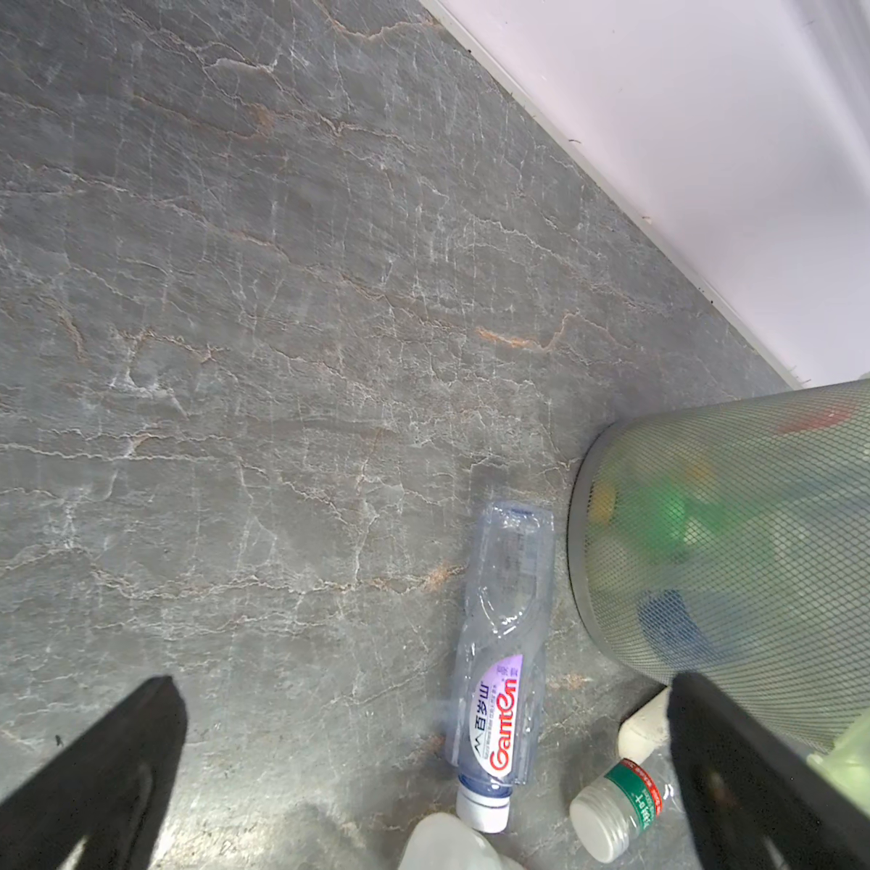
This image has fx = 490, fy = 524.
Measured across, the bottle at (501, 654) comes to 5.4 cm.
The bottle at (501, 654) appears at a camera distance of 29.6 cm.
